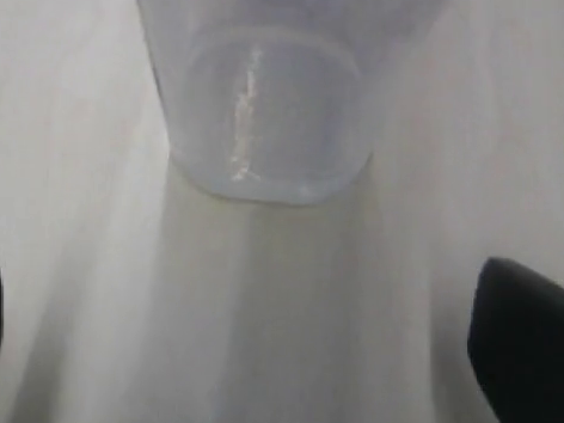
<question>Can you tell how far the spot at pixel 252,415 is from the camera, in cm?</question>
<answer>15.6</answer>
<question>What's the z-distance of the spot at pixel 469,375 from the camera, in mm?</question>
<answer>163</answer>
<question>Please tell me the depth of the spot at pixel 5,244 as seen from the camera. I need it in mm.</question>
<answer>169</answer>
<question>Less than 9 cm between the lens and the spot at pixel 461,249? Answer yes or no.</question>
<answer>no</answer>
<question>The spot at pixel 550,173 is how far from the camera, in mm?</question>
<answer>189</answer>
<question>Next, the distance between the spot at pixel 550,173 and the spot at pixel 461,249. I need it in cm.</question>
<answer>4.0</answer>
